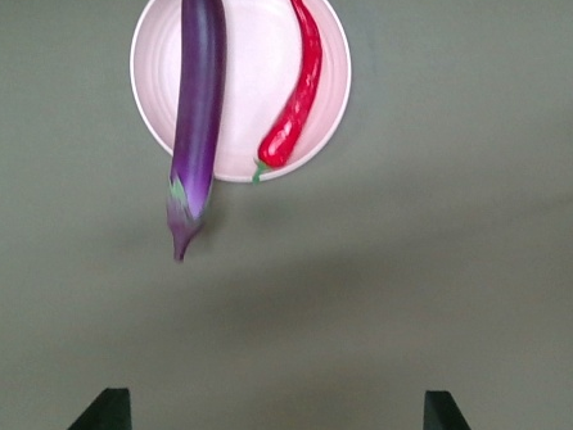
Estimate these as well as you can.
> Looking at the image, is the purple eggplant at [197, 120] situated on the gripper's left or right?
left
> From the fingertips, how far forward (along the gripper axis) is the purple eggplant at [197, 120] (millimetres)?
275 mm
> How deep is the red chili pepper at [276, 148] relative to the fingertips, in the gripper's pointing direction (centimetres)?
30.2 cm
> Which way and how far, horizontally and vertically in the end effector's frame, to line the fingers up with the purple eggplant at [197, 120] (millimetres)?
88 mm to the left / 118 mm up
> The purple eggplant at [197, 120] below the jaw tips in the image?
no
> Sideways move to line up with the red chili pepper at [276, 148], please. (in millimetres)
22 mm to the left
